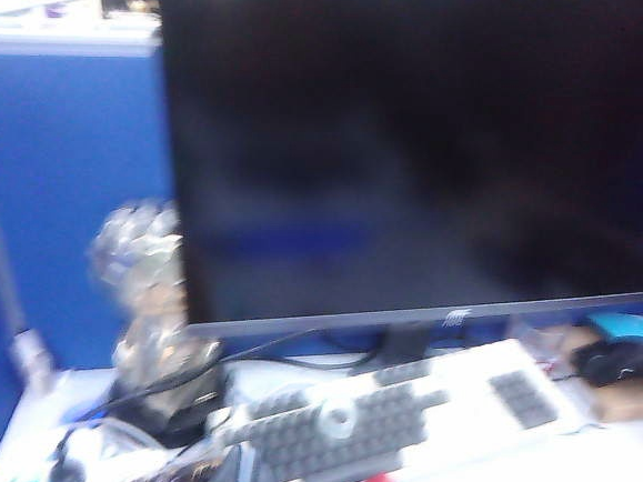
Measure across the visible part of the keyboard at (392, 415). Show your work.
Real size: about 13.0 cm
Edges: (382, 370), (407, 476)
Apparent size = sqrt((407 - 382)^2 + (476 - 370)^2) = 109 px
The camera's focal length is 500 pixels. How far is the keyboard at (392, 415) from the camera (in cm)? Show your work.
Depth = focal length * real size / apparent size = 500 * 13.0 / 109 = 59.6 cm
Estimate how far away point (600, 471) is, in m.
0.591
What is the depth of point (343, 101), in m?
0.423
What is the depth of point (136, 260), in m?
0.533
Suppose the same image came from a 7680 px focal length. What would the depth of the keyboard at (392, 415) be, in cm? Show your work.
Depth = focal length * real size / apparent size = 7680 * 13.0 / 109 = 916.0 cm
